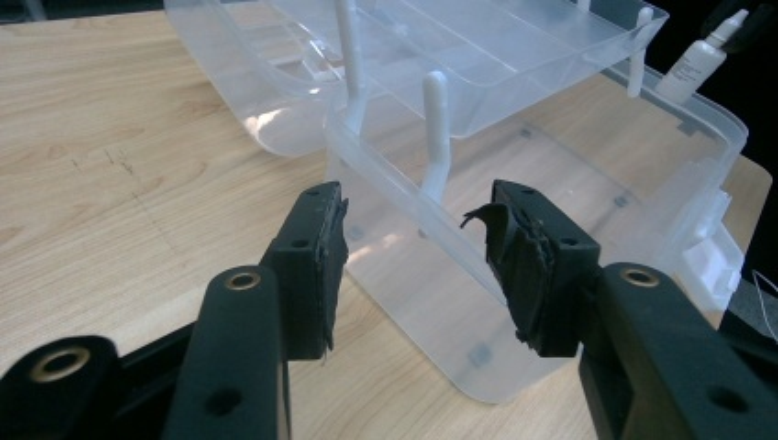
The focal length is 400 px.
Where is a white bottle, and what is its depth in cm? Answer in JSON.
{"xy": [703, 57], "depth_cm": 35.1}
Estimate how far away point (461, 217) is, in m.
0.329
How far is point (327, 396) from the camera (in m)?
0.214
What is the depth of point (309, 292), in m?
0.080
